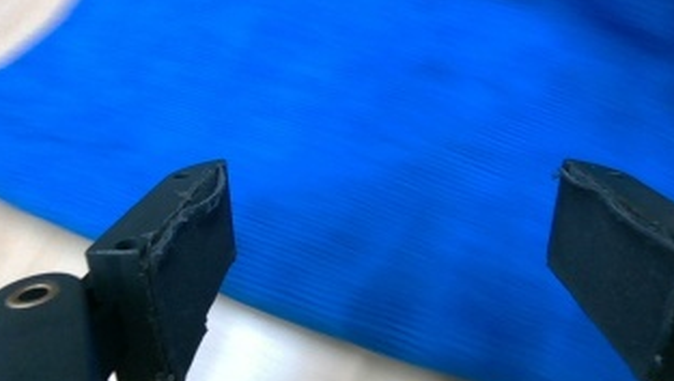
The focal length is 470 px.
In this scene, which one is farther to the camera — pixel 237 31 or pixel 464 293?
pixel 237 31

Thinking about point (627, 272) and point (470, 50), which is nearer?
point (627, 272)

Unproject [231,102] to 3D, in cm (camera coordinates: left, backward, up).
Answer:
(4.4, -19.8, 3.7)

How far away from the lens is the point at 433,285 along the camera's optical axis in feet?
0.474

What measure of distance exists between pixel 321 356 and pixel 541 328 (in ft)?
0.218

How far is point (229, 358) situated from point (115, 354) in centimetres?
7.9

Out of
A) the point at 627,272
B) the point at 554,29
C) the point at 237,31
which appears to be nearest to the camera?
the point at 627,272

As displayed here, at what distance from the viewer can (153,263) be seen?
0.072 metres

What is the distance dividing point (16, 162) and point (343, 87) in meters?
0.140

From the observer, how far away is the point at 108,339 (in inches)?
2.88

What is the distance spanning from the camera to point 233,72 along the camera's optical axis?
0.675ft

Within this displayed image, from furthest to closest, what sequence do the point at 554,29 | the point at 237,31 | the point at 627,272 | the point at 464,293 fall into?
1. the point at 237,31
2. the point at 554,29
3. the point at 464,293
4. the point at 627,272

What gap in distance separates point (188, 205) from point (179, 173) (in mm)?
16

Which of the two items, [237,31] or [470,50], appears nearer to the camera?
[470,50]

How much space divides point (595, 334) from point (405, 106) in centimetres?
10.1

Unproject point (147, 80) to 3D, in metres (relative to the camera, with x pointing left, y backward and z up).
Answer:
(0.084, -0.213, 0.049)

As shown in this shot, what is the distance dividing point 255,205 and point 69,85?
0.120 meters

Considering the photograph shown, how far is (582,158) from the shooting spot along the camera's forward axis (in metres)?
0.157

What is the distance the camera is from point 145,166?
7.45 inches

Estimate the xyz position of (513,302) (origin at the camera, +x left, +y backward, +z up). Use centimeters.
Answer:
(-5.4, -13.8, -3.4)

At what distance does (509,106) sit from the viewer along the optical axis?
170mm

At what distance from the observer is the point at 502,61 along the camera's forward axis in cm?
18.3

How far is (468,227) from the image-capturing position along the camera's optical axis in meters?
0.152
